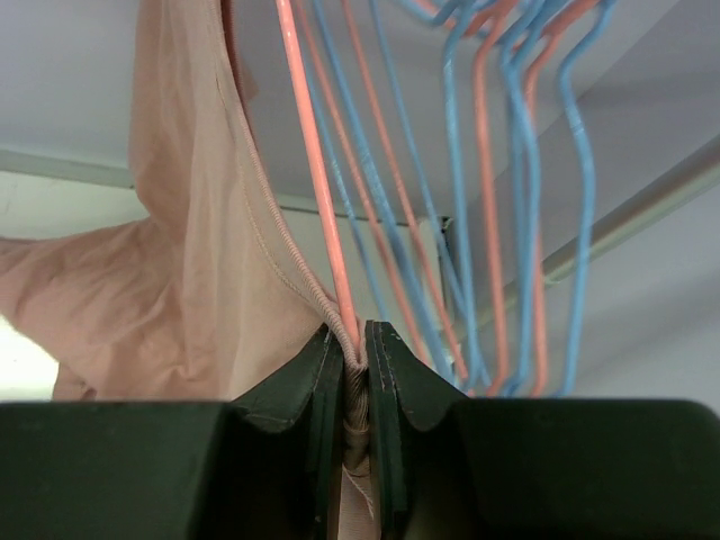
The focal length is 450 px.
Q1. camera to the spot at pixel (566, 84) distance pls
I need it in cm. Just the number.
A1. 45.0

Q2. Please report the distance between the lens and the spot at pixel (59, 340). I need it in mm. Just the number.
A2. 437

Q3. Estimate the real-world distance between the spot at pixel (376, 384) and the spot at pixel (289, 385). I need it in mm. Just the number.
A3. 17

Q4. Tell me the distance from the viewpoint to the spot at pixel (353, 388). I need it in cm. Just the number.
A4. 10.7

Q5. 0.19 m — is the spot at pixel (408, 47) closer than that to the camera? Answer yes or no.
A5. no

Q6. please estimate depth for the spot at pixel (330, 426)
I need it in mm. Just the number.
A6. 80

